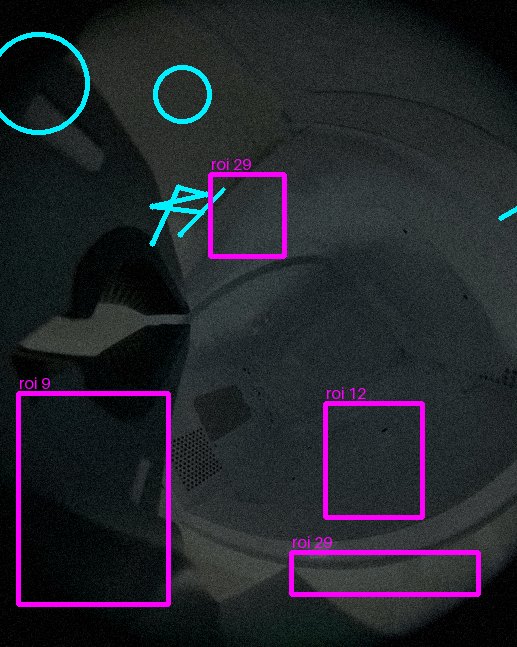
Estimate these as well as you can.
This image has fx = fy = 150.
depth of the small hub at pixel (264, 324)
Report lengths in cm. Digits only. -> 23.7
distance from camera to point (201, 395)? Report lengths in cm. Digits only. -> 20.3
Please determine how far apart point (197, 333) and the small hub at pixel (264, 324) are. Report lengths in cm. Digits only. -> 10.3
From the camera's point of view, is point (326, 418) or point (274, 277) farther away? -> point (326, 418)
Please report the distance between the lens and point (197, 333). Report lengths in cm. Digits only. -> 17.2
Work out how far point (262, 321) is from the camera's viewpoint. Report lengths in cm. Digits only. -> 22.5
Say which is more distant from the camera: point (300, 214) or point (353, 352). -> point (353, 352)
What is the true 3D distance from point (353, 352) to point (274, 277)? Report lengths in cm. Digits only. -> 20.5
